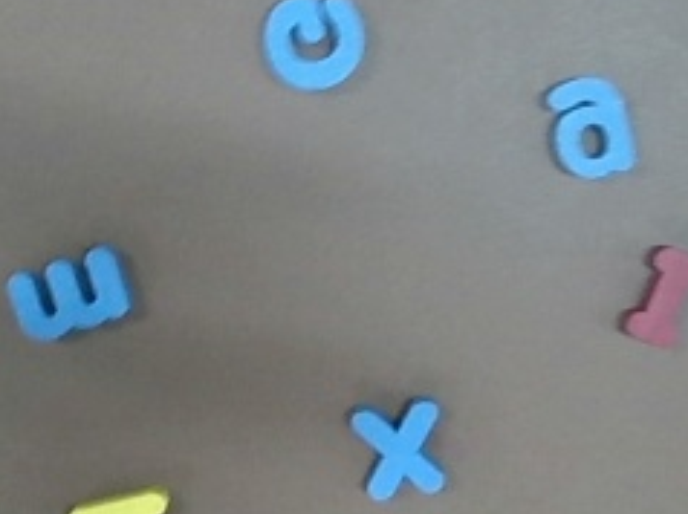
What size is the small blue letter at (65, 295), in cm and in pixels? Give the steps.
Real size ≈ 3.8 cm
Endpoints: (15, 313), (121, 277)
Apparent size = sqrt((121 - 15)^2 + (313 - 277)^2) = 112 px
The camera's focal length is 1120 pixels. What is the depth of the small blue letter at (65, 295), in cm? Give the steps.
Distance = focal length * real size / apparent size = 1120 * 3.8 / 112 = 38.0 cm
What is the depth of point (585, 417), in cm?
37.8
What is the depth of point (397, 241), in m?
0.373
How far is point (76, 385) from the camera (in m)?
0.377
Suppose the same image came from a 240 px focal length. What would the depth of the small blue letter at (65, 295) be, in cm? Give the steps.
Distance = focal length * real size / apparent size = 240 * 3.8 / 112 = 8.1 cm
